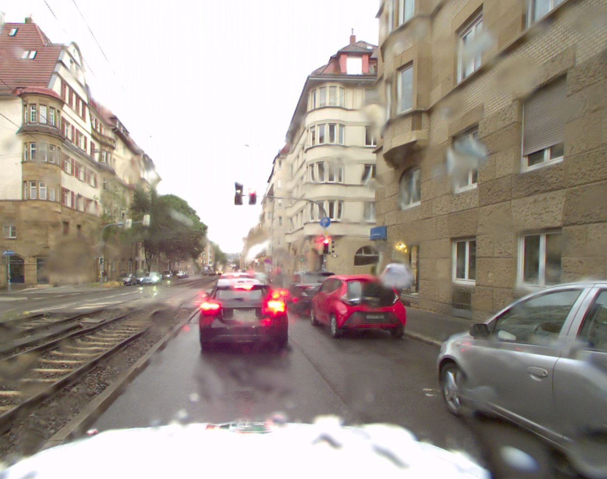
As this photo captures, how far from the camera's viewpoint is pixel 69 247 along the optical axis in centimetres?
3548

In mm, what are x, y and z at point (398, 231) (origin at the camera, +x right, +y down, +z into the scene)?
(3729, -261, 17764)

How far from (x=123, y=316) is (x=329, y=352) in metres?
7.79

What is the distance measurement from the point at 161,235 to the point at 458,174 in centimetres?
4800

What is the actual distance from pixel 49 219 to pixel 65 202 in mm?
5186

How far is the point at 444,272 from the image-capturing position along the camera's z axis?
14.0 metres

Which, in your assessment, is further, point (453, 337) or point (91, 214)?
point (91, 214)

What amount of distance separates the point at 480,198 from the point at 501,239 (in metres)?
1.45

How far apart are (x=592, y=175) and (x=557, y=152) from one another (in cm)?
175

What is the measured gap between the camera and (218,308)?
7.41 m

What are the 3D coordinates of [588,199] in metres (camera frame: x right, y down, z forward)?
(5.30, -0.69, 8.85)

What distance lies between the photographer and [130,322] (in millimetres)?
11951

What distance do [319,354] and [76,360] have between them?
4633 mm

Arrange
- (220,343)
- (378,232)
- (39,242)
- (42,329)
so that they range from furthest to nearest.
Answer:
1. (39,242)
2. (378,232)
3. (42,329)
4. (220,343)

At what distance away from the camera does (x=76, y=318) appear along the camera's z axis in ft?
39.9

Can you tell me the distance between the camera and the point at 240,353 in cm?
740

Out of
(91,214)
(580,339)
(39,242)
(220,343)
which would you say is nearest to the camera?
(580,339)

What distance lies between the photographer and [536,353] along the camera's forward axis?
3386mm

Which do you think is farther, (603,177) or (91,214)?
(91,214)

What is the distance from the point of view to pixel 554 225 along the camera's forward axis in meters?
9.66

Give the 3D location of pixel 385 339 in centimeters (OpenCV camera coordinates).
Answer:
(174, 223, 927)

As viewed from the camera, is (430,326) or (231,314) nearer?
(231,314)

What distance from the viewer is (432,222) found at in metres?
14.9
